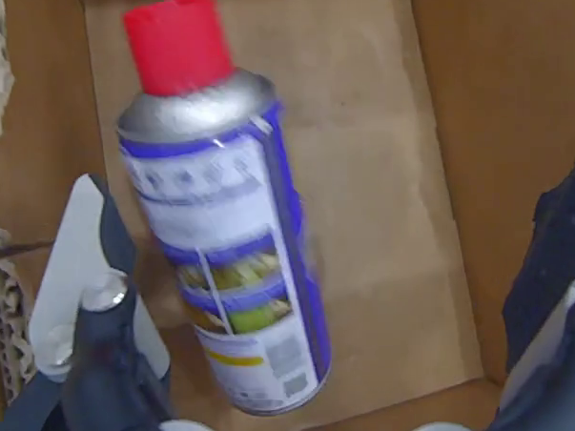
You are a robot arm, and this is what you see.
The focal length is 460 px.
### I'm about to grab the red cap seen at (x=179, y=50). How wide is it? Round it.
3 cm.

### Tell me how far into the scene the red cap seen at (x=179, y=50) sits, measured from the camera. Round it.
15 cm.

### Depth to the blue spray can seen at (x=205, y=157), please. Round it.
15 cm.

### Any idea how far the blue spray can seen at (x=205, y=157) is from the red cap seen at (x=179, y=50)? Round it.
4 cm.

